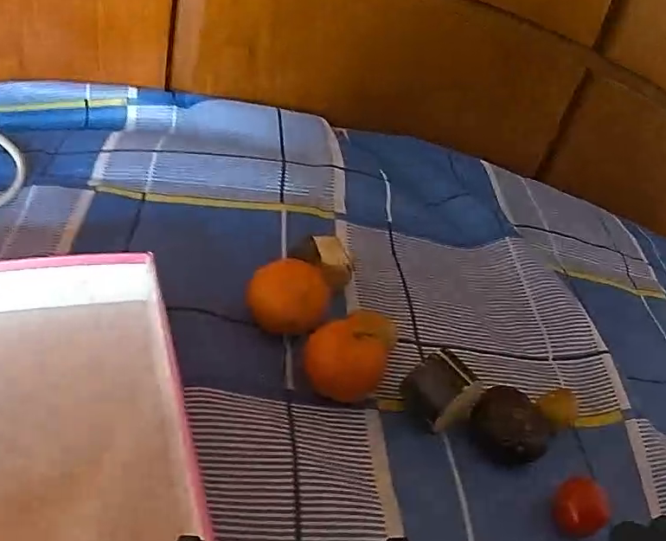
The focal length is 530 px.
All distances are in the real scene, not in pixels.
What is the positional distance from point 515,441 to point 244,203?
9.10 inches

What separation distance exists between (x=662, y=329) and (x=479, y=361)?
0.234 m

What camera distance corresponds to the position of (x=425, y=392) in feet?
0.797

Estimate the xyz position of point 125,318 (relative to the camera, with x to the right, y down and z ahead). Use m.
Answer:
(-0.102, 0.021, 0.250)

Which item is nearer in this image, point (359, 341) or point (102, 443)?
point (102, 443)

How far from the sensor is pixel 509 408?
0.822ft

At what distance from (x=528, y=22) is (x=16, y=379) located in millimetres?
501

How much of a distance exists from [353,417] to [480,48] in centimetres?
38.4

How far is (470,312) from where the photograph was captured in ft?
1.110

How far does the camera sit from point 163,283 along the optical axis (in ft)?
0.931

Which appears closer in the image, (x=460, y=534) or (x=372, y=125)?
(x=460, y=534)

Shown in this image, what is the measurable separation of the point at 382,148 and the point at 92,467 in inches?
14.27

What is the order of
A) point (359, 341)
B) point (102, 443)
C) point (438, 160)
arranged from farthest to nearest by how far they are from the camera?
point (438, 160) → point (359, 341) → point (102, 443)

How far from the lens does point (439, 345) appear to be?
306 millimetres

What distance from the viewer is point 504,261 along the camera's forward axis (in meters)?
0.379

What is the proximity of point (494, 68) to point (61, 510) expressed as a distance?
1.637 ft

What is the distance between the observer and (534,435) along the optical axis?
24.3 cm

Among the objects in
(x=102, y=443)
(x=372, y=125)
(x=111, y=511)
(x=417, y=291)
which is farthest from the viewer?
(x=372, y=125)

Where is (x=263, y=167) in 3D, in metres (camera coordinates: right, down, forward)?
(-0.049, -0.077, 0.386)

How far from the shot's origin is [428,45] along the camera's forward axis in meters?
0.460

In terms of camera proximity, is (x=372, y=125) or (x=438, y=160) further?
(x=372, y=125)

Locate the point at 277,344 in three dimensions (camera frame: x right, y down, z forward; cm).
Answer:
(-2.9, 3.8, 27.3)

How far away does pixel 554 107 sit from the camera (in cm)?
50.9
